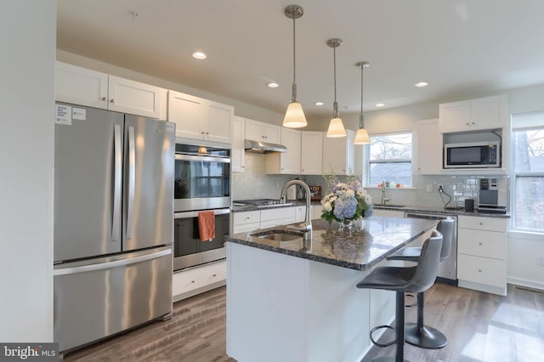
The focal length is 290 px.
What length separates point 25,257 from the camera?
1.40m

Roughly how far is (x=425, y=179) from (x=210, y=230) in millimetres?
3399

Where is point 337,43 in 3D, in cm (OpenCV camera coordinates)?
(58, -122, 255)

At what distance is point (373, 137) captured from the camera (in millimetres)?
5090

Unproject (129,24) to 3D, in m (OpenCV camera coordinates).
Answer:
(-1.13, -1.25, 2.28)

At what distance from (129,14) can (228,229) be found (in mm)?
2378

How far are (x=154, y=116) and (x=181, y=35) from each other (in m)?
0.84

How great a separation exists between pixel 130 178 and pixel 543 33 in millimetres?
3650

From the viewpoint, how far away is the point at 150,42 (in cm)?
257

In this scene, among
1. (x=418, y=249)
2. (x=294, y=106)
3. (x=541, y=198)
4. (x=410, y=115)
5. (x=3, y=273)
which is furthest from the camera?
(x=410, y=115)

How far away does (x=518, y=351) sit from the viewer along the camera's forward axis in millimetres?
2271

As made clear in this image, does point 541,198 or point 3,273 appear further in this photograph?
point 541,198

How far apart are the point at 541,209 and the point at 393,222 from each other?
2.51 metres

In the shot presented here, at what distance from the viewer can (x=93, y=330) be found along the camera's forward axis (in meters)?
2.24

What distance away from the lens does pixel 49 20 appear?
1458 mm

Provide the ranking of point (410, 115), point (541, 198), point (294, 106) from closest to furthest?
point (294, 106) < point (541, 198) < point (410, 115)

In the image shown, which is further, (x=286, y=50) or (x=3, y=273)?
(x=286, y=50)

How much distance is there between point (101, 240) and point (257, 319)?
140 cm

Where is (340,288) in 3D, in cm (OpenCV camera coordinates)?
(44, 69, 184)

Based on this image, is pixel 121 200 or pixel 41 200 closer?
pixel 41 200

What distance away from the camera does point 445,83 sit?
11.9 feet

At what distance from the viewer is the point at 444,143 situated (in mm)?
4152

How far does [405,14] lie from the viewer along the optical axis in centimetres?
212
